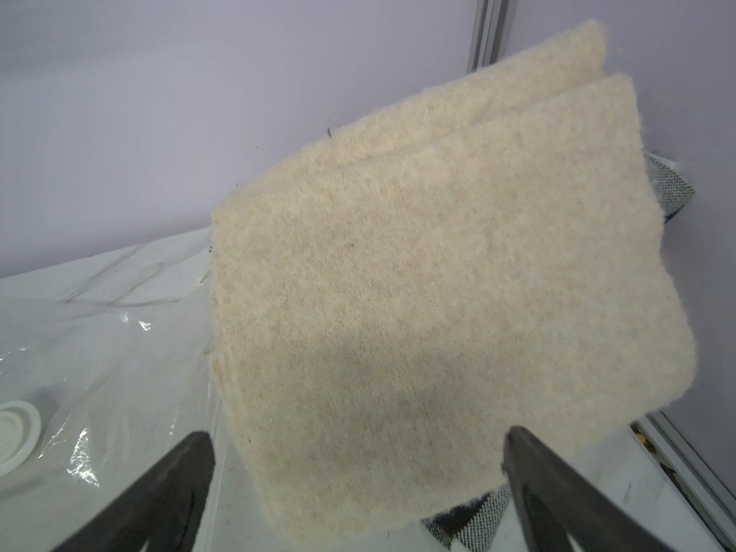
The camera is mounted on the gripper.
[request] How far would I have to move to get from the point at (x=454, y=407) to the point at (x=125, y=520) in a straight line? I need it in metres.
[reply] 0.154 metres.
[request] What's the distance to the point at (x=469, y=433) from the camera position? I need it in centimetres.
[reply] 17.8 centimetres.
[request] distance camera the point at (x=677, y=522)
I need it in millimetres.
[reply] 222 millimetres.
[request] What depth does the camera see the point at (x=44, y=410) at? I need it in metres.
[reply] 0.271 metres.
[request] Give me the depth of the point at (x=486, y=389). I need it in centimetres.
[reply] 18.1 centimetres.
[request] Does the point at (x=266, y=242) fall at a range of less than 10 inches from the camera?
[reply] Yes.
